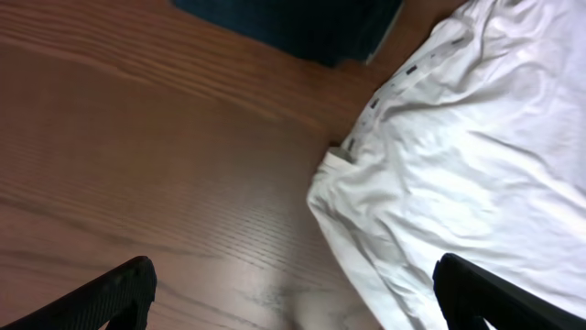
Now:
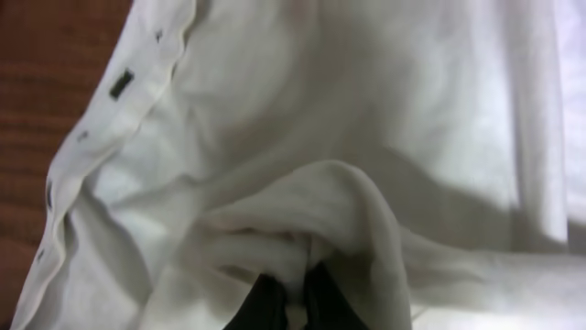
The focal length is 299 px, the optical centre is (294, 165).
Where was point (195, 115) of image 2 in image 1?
[445, 104]
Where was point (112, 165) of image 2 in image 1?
[410, 115]
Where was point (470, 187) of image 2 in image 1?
[543, 157]
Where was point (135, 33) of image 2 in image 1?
[431, 66]
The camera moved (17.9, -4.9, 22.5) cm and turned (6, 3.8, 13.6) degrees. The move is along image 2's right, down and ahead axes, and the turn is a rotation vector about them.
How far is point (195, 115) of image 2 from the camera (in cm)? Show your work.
Match in image 1: (445, 104)
Lens distortion: small
Without the rotation = (445, 104) rotated by (-6, -3.8, -13.6) degrees = (404, 107)
Shift in x = 404 - 195 = 209 px
Pixels from centre = 404 - 294 = 110 px
Depth = (focal length × move right - pixels from centre × move ahead) / shift = (299 × 17.9 - 110 × 22.5) / 209 = (5352.1 - 2475) / 209 = 2877.1 / 209 = 13.8 cm
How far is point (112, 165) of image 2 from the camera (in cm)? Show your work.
Match in image 1: (410, 115)
Lens distortion: small
Without the rotation = (410, 115) rotated by (-6, -3.8, -13.6) degrees = (376, 125)
Shift in x = 376 - 112 = 264 px
Pixels from centre = 376 - 294 = 82 px
Depth = (focal length × move right - pixels from centre × move ahead) / shift = (299 × 17.9 - 82 × 22.5) / 264 = (5352.1 - 1845) / 264 = 3507.1 / 264 = 13.3 cm
